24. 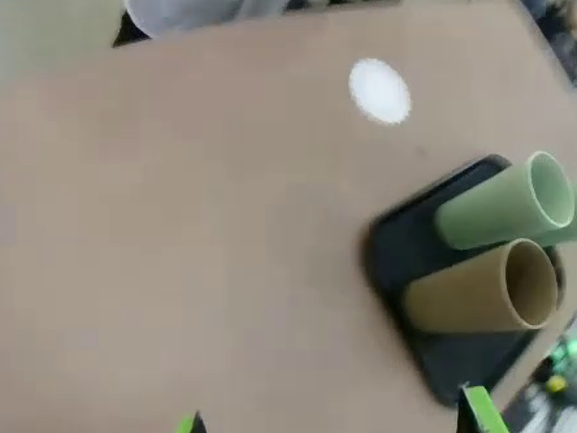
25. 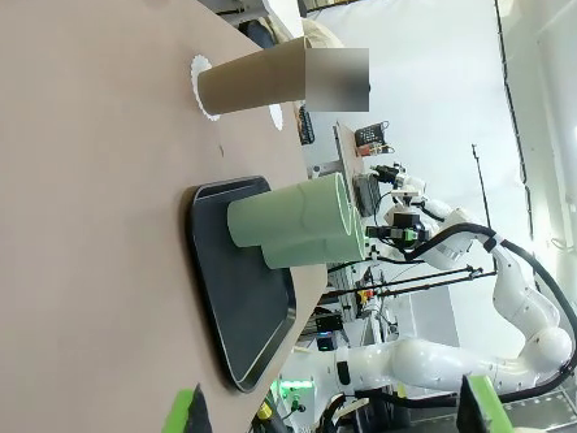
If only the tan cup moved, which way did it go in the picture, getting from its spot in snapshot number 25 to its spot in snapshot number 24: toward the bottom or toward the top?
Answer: Toward the bottom
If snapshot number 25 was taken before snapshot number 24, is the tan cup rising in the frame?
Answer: No
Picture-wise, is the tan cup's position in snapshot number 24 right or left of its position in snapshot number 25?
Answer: Right
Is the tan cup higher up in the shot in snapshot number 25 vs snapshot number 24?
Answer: Yes
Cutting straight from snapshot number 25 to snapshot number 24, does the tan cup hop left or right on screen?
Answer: Right
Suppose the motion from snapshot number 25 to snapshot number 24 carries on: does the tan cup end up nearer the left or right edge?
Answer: Right
